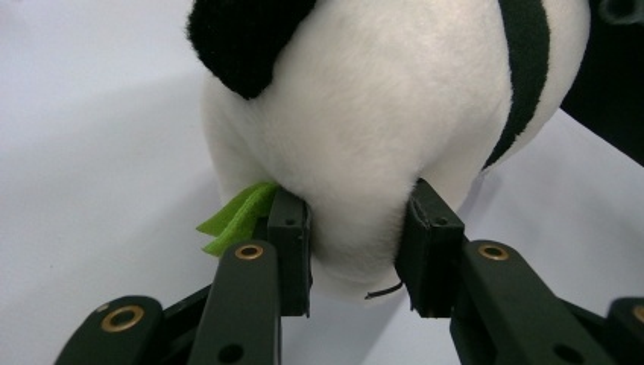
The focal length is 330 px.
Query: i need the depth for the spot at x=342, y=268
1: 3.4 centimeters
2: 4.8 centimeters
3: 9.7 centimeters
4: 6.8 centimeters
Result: 3
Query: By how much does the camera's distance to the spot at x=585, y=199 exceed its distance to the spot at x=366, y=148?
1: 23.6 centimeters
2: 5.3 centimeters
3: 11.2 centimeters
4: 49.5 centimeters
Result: 1
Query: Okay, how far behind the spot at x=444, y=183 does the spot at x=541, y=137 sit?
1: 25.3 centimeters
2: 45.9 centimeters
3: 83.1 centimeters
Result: 1
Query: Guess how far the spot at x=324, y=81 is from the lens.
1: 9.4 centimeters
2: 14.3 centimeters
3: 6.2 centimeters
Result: 1
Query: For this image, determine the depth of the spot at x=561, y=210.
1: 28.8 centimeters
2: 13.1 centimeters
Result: 1
